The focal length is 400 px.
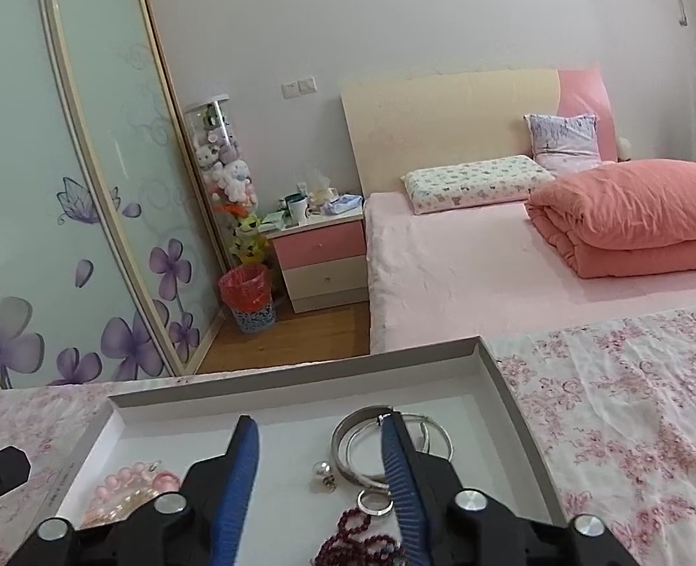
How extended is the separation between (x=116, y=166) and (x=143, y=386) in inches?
54.96

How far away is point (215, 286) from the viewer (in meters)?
2.179

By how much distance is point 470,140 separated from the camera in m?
1.934

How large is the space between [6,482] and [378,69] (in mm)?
2159

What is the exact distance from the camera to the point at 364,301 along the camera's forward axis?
2020 millimetres

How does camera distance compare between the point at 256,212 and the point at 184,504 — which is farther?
the point at 256,212

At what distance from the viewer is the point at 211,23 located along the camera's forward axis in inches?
70.06

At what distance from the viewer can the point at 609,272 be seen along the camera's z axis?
93.7 centimetres

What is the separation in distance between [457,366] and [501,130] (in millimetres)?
1957

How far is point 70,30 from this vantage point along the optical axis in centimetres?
110.3

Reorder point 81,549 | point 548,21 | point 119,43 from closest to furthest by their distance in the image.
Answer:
point 81,549, point 119,43, point 548,21

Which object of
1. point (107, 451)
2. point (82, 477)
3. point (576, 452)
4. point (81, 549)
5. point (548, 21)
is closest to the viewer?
point (81, 549)

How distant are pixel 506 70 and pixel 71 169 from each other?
2034mm

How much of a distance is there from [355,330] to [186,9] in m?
1.964

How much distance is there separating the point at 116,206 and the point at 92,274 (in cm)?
31.1

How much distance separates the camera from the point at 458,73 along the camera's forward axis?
71.78 inches

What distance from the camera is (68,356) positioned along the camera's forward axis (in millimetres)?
1043

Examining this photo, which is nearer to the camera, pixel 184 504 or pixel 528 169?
pixel 184 504

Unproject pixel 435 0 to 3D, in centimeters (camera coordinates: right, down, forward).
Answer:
(47.8, -148.2, 170.2)

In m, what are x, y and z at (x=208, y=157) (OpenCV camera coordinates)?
(-0.685, -0.644, 1.887)

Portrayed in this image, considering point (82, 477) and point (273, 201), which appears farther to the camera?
point (273, 201)

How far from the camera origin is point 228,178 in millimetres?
1941

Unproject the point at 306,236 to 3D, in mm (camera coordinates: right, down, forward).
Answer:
(-193, -220, 1902)
